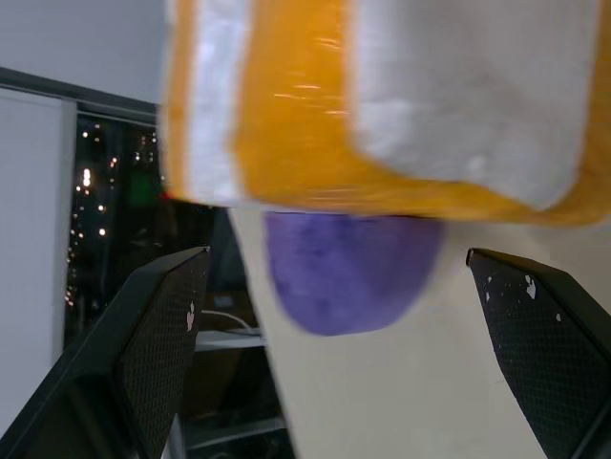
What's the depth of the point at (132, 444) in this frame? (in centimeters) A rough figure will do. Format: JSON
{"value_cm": 6}
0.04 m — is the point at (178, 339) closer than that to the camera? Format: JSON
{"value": false}
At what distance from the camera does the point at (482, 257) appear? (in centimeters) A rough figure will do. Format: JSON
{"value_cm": 10}
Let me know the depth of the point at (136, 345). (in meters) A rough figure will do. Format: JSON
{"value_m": 0.06}
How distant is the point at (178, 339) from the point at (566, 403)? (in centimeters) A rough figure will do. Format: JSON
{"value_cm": 7}
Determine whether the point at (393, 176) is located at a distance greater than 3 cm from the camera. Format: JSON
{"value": true}
